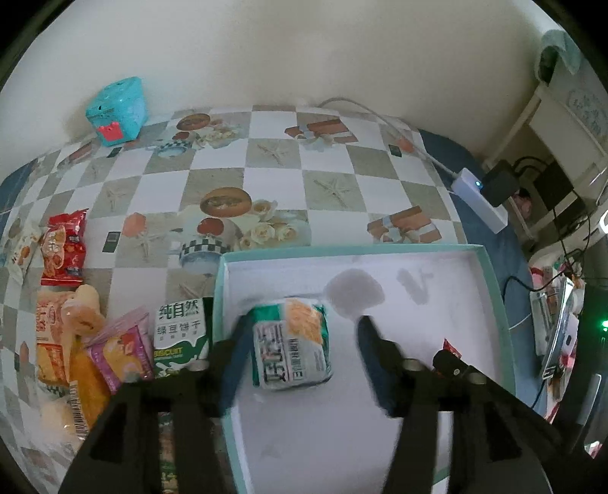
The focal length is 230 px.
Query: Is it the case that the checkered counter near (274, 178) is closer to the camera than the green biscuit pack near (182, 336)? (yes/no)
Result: no
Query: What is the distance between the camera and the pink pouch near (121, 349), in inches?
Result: 4.3 in
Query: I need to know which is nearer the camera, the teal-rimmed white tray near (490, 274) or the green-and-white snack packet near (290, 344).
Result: the green-and-white snack packet
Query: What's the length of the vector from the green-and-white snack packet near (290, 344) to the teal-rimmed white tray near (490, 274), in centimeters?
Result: 24.3 cm
